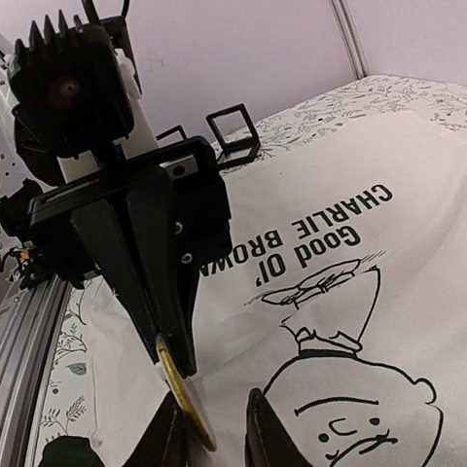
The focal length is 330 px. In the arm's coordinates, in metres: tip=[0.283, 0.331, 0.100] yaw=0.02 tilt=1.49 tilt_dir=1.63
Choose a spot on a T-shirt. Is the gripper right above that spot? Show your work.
T-shirt: at (360, 302)
Where the gripper would land: below the picture
Gap right in the picture ≈ 0.072 m
Gap up in the picture ≈ 0.104 m
Picture right, in the arm's axes = (cos(yaw), sin(yaw)) = (cos(0.02), sin(0.02)) = (1.000, 0.020)
Picture up, in the arm's axes = (-sin(yaw), cos(yaw)) = (-0.020, 1.000)
Move = gap right · picture right + gap up · picture up = 0.072 · (1.000, 0.020) + 0.104 · (-0.020, 1.000) = (0.070, 0.105) m
New position = tip + move = (0.283, 0.331) + (0.070, 0.105) = (0.353, 0.436) m
Length of the move = √(0.070² + 0.105²) = 0.126 m
Lined up (within 0.02 m)? 0.126 ≥ 0.02, so no
